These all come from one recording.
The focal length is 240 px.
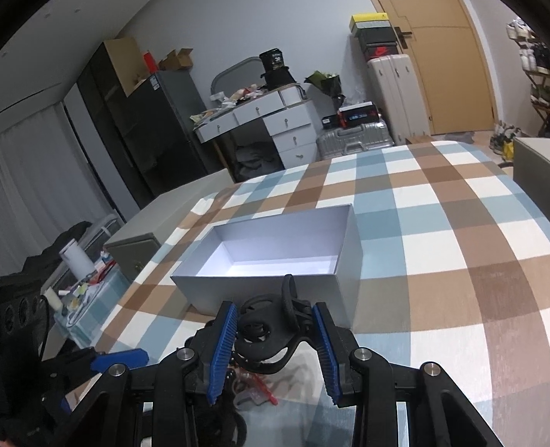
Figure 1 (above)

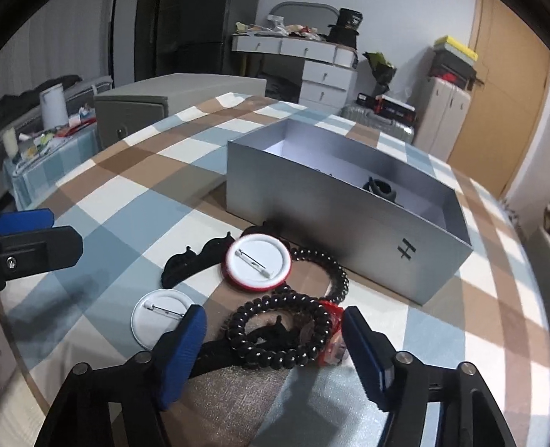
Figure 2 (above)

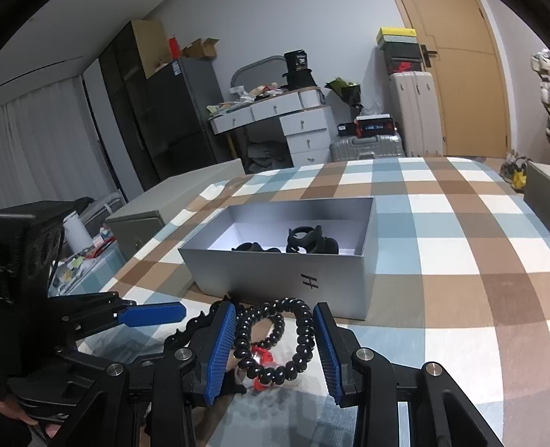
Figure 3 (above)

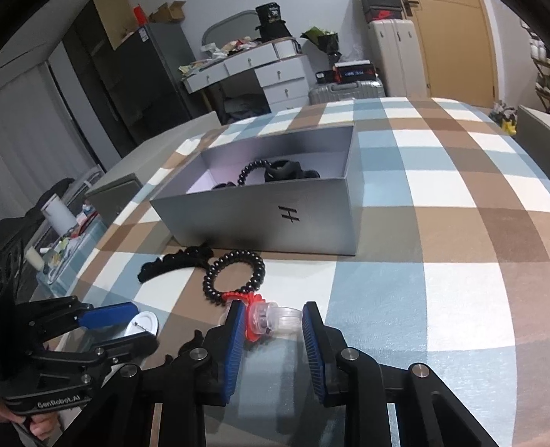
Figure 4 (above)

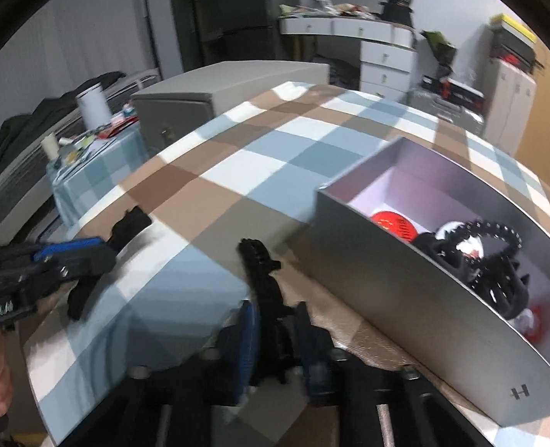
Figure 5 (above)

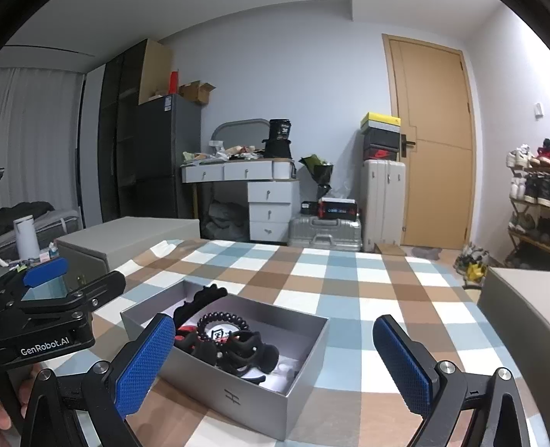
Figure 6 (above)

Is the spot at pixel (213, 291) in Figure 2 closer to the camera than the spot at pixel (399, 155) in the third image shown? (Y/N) Y
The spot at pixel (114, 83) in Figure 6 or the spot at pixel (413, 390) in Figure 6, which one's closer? spot at pixel (413, 390) in Figure 6
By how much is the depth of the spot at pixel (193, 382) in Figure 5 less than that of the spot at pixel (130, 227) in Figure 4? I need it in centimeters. 28.4
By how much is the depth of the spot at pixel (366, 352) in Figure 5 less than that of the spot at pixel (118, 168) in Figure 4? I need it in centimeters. 52.8
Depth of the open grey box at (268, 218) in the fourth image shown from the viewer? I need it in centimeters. 16.9
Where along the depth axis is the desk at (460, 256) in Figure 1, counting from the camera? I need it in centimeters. 18.1
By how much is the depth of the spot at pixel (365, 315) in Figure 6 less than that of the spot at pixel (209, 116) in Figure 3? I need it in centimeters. 167.7
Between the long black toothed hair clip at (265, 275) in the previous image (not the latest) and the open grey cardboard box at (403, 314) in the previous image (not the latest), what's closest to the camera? open grey cardboard box
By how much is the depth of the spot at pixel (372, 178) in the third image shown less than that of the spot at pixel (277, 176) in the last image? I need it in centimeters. 132.8
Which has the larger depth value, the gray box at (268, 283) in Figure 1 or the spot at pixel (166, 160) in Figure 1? spot at pixel (166, 160) in Figure 1
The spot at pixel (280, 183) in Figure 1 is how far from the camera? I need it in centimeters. 56.0
